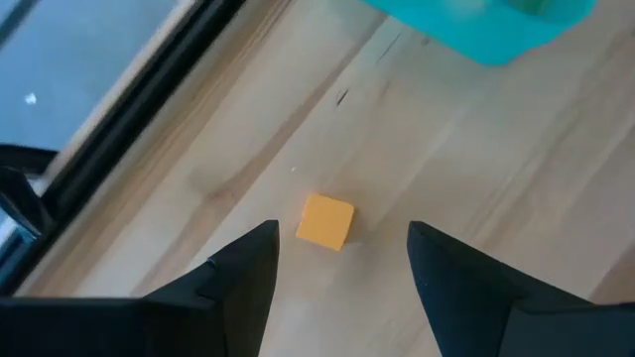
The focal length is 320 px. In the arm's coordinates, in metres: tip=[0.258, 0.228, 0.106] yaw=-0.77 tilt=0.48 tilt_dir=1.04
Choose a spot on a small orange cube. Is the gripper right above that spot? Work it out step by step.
Small orange cube: at (325, 220)
Where the gripper would land: (356, 227)
Offset right in the image ≈ -0.018 m
Offset up in the image ≈ 0.005 m
Image right, in the arm's axes = (cos(yaw), sin(yaw)) = (cos(-0.77), sin(-0.77)) = (0.718, -0.696)
Image up, in the arm's axes = (-sin(yaw), cos(yaw)) = (0.696, 0.718)
Move = offset right × image right + offset up × image up = -0.018 × (0.718, -0.696) + 0.005 × (0.696, 0.718) = (-0.009, 0.016) m
Goal = tip + move = (0.258, 0.228) + (-0.009, 0.016) = (0.249, 0.244) m
Distance to move = √((-0.009)² + 0.016²) = 0.018 m
Lined up (within 0.02 m)? 0.018 < 0.02, so yes
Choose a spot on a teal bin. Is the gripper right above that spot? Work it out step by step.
Teal bin: at (476, 24)
Where the gripper would land: (356, 227)
Offset right in the image ≈ 0.075 m
Offset up in the image ≈ 0.120 m
Image right, in the arm's axes = (cos(yaw), sin(yaw)) = (cos(-0.77), sin(-0.77)) = (0.718, -0.696)
Image up, in the arm's axes = (-sin(yaw), cos(yaw)) = (0.696, 0.718)
Move = offset right × image right + offset up × image up = 0.075 × (0.718, -0.696) + 0.120 × (0.696, 0.718) = (0.137, 0.034) m
Goal = tip + move = (0.258, 0.228) + (0.137, 0.034) = (0.395, 0.262) m
Distance to move = √(0.137² + 0.034²) = 0.141 m
Lined up (within 0.02 m)? 0.141 ≥ 0.02, so no
